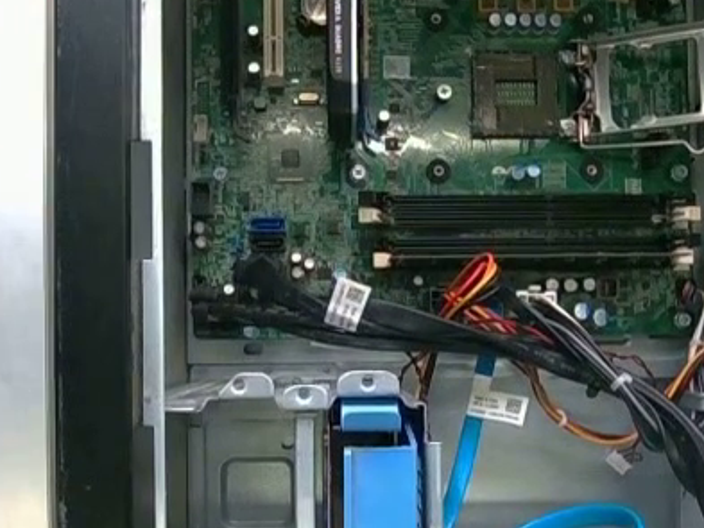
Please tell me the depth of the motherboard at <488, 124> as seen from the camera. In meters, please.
0.354 meters
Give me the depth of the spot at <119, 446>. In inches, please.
7.1 inches
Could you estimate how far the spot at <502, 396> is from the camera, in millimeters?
299 millimeters
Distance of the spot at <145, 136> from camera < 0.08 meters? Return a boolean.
false
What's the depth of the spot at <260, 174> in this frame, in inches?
13.7 inches
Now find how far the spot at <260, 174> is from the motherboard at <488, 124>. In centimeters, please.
11.3 centimeters
